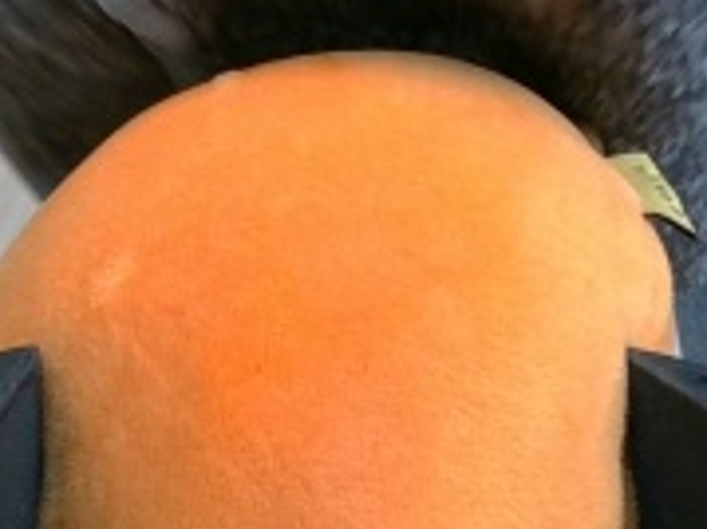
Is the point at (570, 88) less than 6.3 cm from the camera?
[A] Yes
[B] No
B

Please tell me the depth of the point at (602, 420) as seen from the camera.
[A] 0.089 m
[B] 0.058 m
A

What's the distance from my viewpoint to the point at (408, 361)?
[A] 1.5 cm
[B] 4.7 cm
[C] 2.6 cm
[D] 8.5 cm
D

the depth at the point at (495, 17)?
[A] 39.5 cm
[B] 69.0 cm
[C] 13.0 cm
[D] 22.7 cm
C

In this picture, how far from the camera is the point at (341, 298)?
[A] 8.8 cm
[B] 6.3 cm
A

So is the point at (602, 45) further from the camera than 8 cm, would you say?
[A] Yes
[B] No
A

